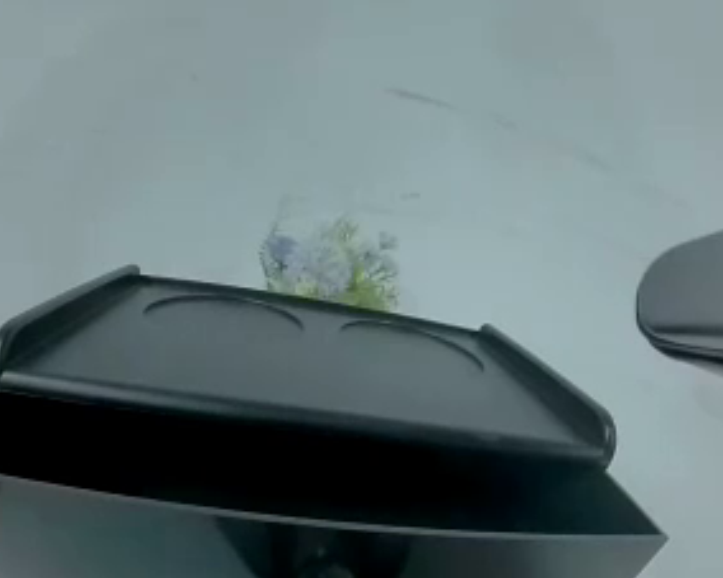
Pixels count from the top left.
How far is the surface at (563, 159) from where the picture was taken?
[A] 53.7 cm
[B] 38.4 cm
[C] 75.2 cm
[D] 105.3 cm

[A] 53.7 cm

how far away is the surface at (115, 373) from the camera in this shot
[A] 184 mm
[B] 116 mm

[B] 116 mm

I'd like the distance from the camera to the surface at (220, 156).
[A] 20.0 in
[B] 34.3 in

[A] 20.0 in

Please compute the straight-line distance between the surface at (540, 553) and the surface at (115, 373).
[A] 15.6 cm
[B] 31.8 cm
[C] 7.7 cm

[A] 15.6 cm

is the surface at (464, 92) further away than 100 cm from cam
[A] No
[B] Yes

[A] No

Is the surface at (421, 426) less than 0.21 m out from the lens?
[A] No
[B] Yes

[B] Yes

